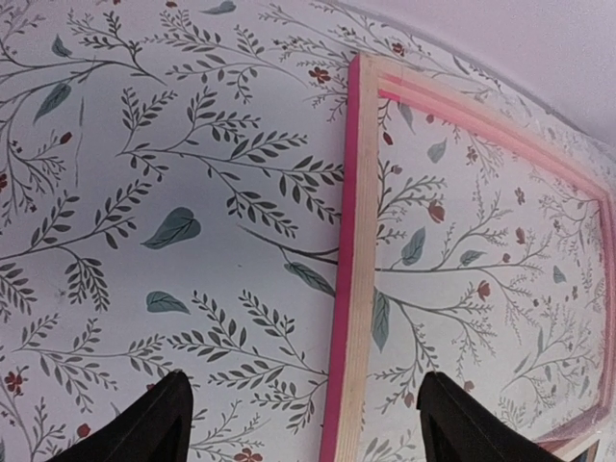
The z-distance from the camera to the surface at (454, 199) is 23 cm.
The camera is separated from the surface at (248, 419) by 16 cm.
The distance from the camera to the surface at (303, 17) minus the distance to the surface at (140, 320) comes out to 7 cm.
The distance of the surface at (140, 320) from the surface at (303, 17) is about 24 cm.
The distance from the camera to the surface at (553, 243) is 27 cm.
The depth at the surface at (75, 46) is 16 cm.
